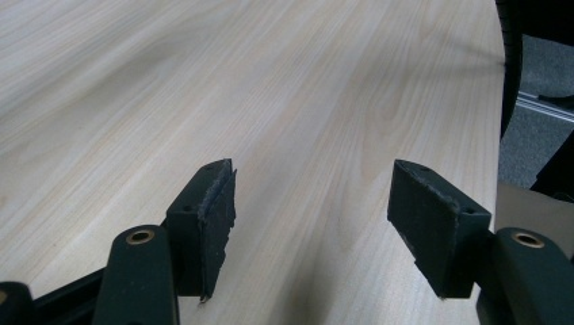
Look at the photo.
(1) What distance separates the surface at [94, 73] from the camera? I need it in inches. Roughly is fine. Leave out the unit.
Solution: 8
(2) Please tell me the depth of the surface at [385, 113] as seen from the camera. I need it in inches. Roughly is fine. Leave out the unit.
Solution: 8
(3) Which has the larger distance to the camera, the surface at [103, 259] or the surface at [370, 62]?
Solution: surface at [370, 62]
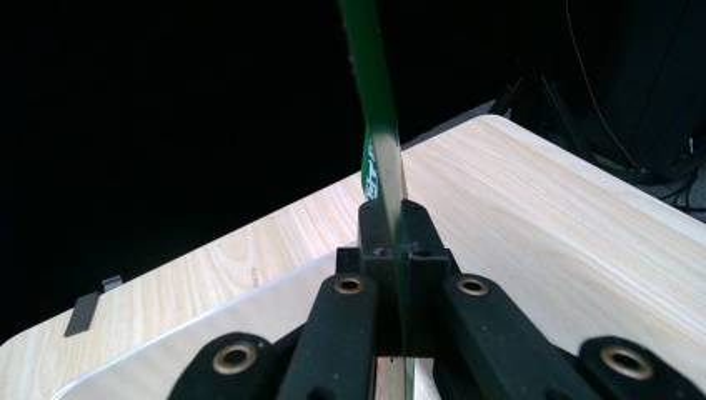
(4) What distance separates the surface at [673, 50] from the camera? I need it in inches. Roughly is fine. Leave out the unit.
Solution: 35
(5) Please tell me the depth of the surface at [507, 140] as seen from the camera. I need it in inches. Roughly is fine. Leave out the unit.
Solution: 17
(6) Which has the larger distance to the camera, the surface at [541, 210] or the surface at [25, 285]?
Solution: surface at [25, 285]
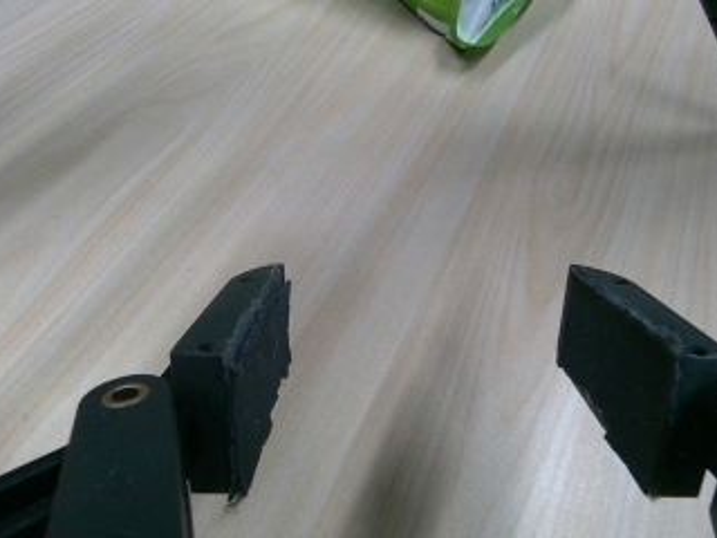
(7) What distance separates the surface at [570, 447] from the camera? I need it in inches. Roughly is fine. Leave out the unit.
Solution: 6
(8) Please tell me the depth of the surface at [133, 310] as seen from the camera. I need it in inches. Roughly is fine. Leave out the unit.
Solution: 6
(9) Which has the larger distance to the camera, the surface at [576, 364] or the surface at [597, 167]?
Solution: surface at [597, 167]
